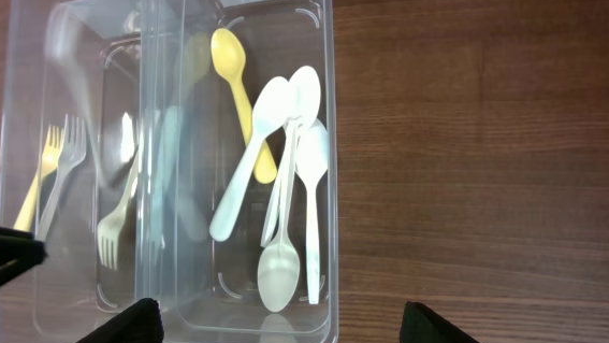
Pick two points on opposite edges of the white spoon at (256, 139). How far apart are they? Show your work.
Real size ≈ 15.7 cm
Edge pixels: (210, 233), (286, 80)
Size in the image = √((286 - 210)² + (233 - 80)²) = 171 px
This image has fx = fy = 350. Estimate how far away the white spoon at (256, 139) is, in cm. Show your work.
Distance from the camera = focal length · real size / size in the image = 350 · 15.7 / 171 = 32.1 cm
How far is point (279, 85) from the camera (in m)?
0.313
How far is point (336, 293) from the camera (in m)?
0.300
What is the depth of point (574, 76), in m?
0.286
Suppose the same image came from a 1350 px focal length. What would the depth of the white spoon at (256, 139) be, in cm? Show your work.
Distance from the camera = focal length · real size / size in the image = 1350 · 15.7 / 171 = 123.9 cm
